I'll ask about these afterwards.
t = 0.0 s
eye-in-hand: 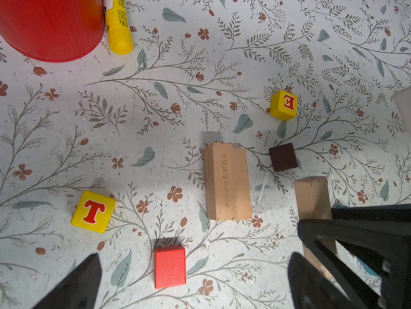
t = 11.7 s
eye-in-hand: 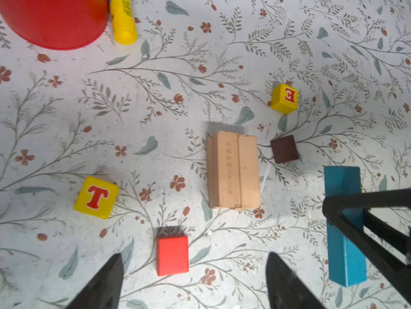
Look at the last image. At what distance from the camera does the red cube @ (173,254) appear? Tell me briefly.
19.6 cm.
